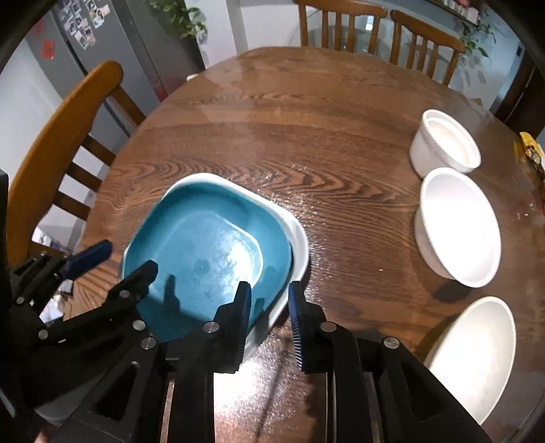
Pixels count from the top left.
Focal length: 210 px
Camera distance of the surface at (323, 349)? I need it in m. Number only.
0.070

Please estimate how far the surface at (323, 349) lies from the surface at (111, 226). I need it in m. Number only.
0.266

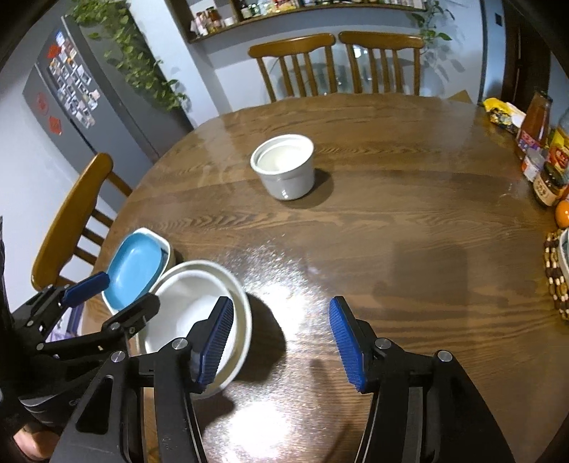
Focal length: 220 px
Camera distance of the surface at (261, 100)? I need it in m. Number only.
1.285

Please estimate how far the surface at (208, 372) lies from the surface at (261, 100). I need it in m. Number only.
1.536

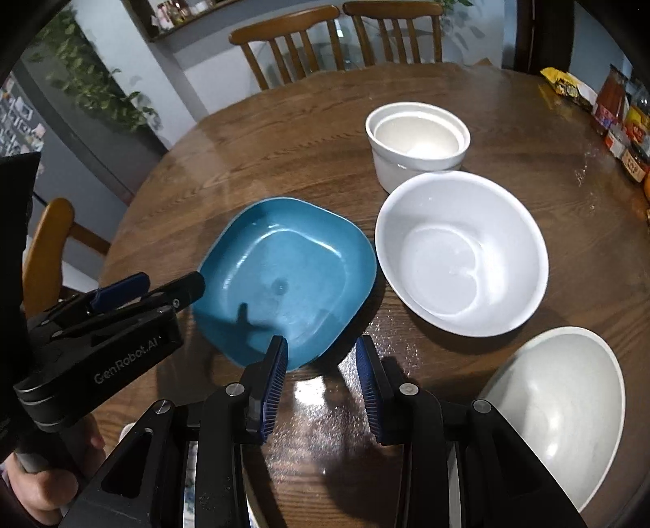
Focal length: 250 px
Camera distance of the surface at (473, 443)? I need it in m. Number only.
0.053

Please estimate how far the surface at (387, 373) lies from the surface at (429, 379). I need it in m. Number only.
0.078

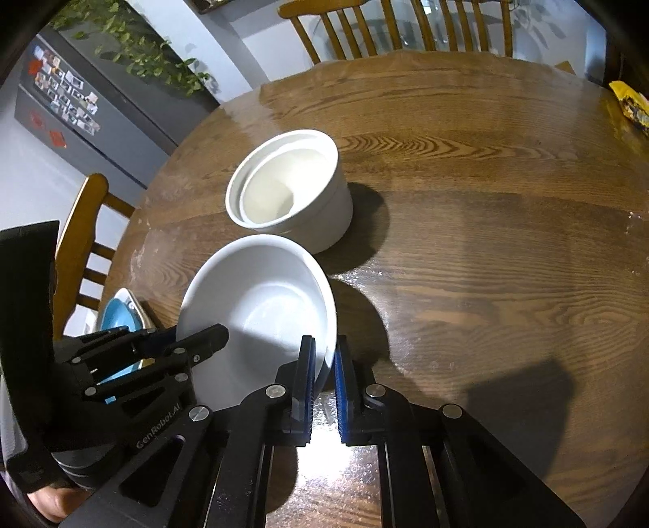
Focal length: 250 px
Camera distance of the surface at (436, 416)? I need it in m. Number only.
0.068

Please estimate how far the surface at (240, 222) lies from the surface at (436, 416). I need it in m. Number only.
0.143

